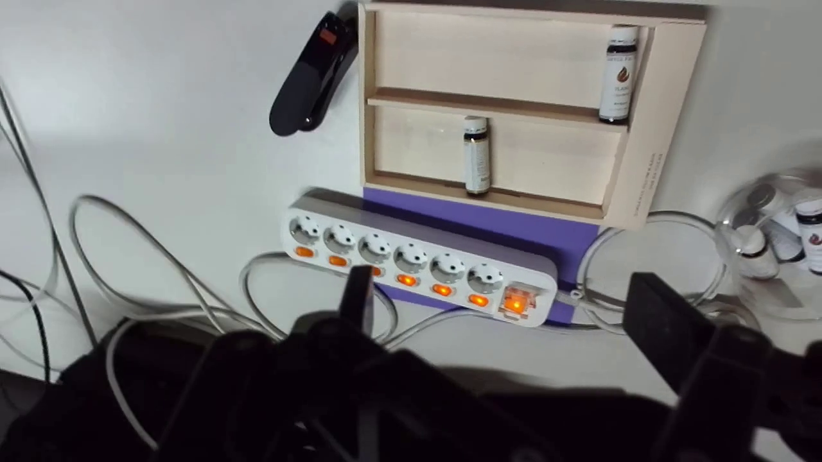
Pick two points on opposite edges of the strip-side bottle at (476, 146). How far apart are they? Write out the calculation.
Real size ≈ 8.0 cm
Endpoints: (475, 116), (478, 195)
Apparent size = √((478 - 475)² + (195 - 116)²) = 79 px
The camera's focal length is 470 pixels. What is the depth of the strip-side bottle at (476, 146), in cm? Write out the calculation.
Distance from the camera = focal length × real size / apparent size = 470 × 8.0 / 79 = 47.6 cm
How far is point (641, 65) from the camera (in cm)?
39.8
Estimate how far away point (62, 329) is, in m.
0.81
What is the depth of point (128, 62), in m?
0.54
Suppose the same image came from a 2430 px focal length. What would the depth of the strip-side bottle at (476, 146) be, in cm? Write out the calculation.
Distance from the camera = focal length × real size / apparent size = 2430 × 8.0 / 79 = 246.1 cm
